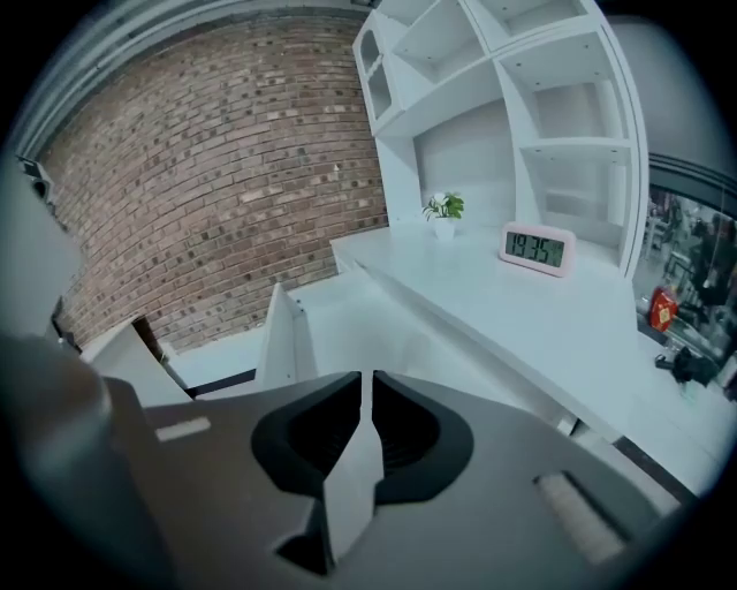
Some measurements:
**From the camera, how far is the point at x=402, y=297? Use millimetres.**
That's 396 mm.

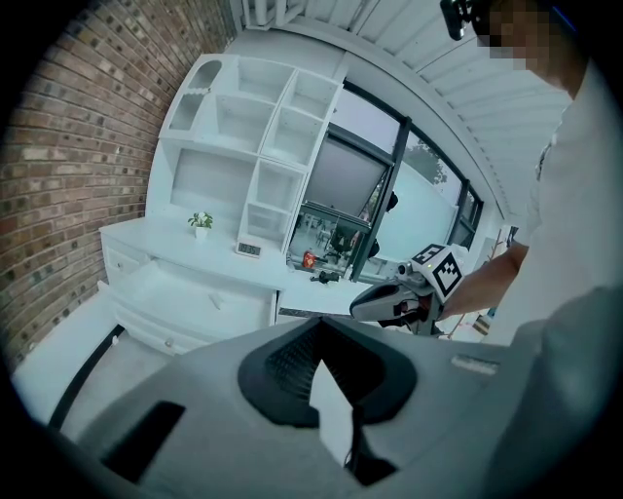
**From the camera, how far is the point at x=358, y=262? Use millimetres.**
That's 1696 mm.

